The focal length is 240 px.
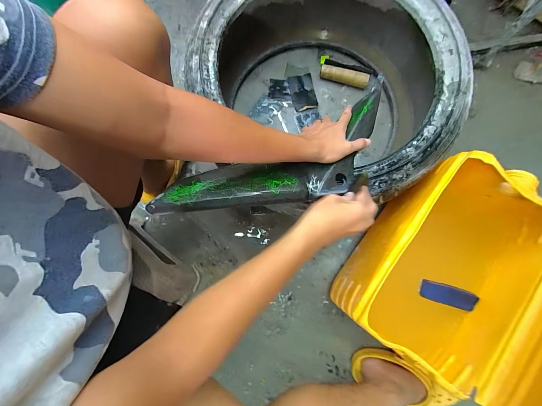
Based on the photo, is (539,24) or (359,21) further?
(539,24)

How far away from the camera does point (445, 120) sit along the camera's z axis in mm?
467

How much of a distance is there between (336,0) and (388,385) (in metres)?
0.94

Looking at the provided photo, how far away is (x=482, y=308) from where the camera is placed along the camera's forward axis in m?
0.49

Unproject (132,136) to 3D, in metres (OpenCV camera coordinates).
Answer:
(-0.129, -0.062, 0.228)

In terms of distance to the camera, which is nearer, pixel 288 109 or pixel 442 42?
pixel 442 42

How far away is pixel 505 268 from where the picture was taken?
0.50 meters

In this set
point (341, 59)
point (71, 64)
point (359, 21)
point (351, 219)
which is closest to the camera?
point (71, 64)

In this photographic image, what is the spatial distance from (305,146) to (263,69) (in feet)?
1.62

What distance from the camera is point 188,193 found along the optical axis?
368 mm

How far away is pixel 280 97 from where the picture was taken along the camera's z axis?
0.73 meters

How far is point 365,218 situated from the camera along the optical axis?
35.0 cm

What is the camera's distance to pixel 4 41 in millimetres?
146

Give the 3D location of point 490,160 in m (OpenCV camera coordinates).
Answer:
(0.398, -0.076, 0.441)

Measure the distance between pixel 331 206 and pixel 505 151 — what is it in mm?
749

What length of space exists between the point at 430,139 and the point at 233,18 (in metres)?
0.48

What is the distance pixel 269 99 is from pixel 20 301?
69.8 cm

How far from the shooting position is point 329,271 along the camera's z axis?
2.097ft

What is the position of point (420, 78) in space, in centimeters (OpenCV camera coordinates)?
(41.3, -34.6, 67.4)

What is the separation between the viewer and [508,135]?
735 millimetres

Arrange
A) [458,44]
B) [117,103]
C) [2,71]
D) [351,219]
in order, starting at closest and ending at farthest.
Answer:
[2,71] → [117,103] → [351,219] → [458,44]

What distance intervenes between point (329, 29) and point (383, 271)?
712 mm

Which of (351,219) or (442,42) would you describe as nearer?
(351,219)
